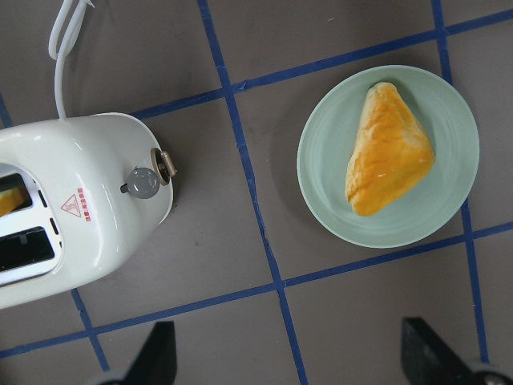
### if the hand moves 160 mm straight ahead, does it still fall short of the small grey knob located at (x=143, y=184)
No

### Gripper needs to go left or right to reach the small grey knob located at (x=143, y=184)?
left

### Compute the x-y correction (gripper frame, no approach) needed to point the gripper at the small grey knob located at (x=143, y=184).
100 mm to the left, 54 mm up

